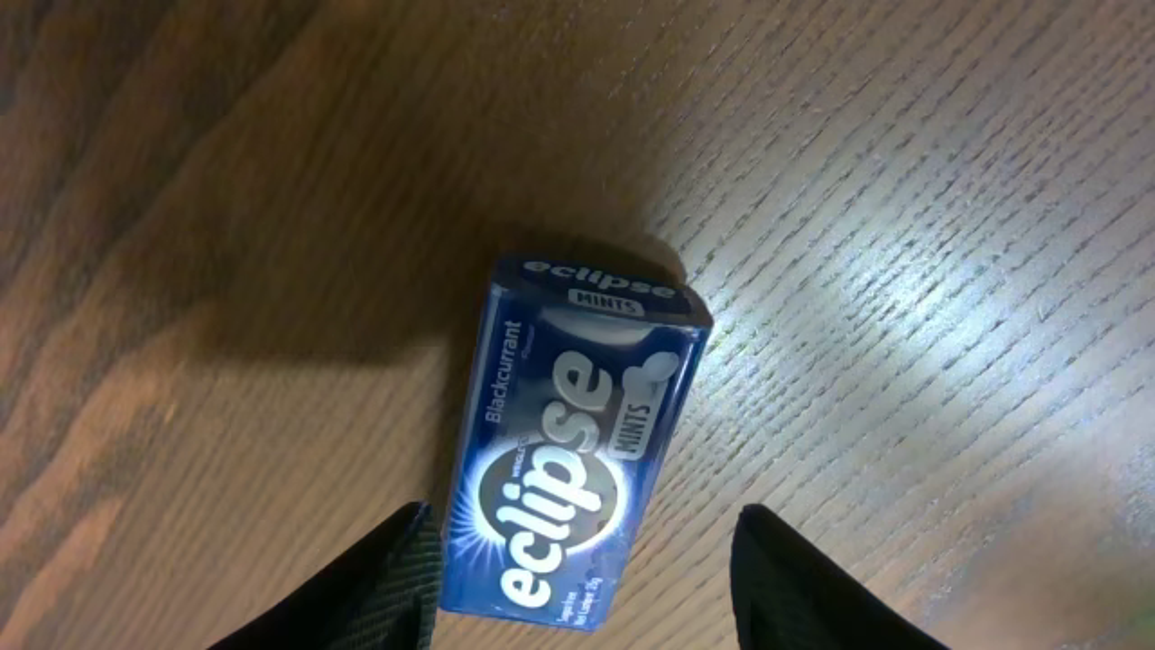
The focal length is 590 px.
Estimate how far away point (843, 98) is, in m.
0.106
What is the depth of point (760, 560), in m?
0.080
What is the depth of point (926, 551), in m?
0.152
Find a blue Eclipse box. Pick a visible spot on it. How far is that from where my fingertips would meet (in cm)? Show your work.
Where the fingertips would meet: pixel (575, 533), depth ≈ 9.5 cm
Blue Eclipse box: pixel (591, 340), depth ≈ 9.9 cm
Forward = object depth - fingertip depth = 9.9 - 9.5 = 0.4 cm
Right of the fingertips ≈ 0.3 cm
Down from the fingertips ≈ -3.1 cm
Distance = sqrt(forward^2 + right^2 + down^2) = sqrt(0.4^2 + 0.3^2 + (-3.1)^2) = 3.1 cm
